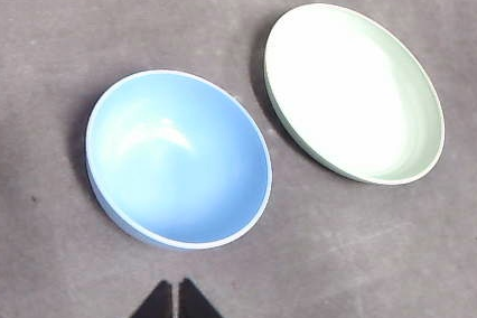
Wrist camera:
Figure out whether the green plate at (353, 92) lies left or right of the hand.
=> Should be right.
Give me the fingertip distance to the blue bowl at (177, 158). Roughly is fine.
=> It measures 11 inches.
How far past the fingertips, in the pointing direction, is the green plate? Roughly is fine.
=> Something like 16 inches.
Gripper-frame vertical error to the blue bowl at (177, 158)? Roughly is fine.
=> Move the gripper 2 inches down.
